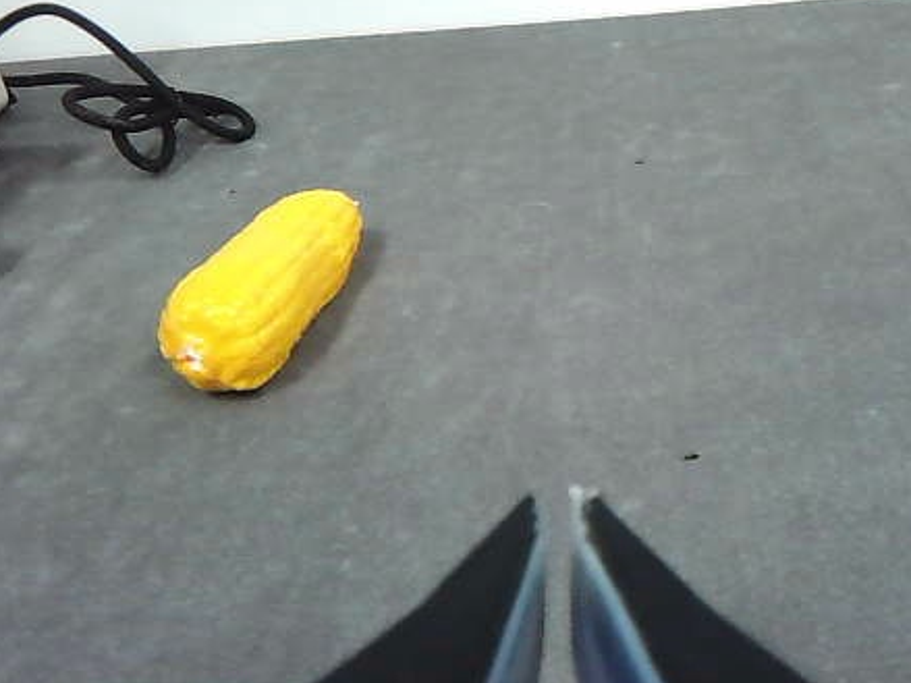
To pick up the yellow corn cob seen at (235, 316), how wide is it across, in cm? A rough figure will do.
5 centimetres.

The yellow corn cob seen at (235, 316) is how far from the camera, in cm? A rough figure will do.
33 centimetres.

